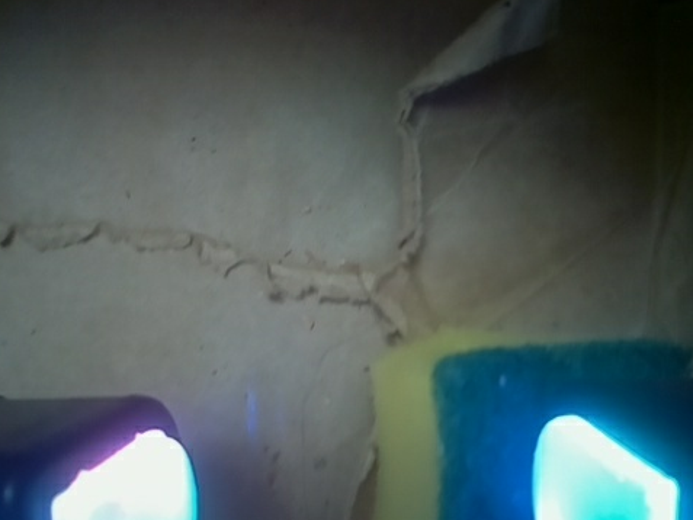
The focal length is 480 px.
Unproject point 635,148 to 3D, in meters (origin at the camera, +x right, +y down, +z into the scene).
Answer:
(0.061, -0.023, 0.098)

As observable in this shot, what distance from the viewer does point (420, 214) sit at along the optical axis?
100 mm

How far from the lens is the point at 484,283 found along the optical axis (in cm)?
9.9

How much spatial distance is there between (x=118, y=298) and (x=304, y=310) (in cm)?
3.8

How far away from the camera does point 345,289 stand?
0.100m

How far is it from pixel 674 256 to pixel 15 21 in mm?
152

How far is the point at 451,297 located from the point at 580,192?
0.035 m

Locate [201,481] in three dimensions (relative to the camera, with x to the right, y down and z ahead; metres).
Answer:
(-0.029, 0.045, 0.095)

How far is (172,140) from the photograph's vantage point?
102 millimetres

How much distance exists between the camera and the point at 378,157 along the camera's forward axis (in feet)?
0.336

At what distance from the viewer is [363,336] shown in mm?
100

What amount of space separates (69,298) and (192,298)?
0.025 metres

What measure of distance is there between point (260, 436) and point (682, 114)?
0.110 m

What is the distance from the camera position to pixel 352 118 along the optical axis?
0.103 metres

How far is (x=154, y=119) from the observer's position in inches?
4.02

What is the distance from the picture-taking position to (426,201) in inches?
3.92

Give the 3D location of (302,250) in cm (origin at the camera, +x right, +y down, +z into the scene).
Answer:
(-0.9, -0.2, 10.1)

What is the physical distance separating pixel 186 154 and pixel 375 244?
45 millimetres
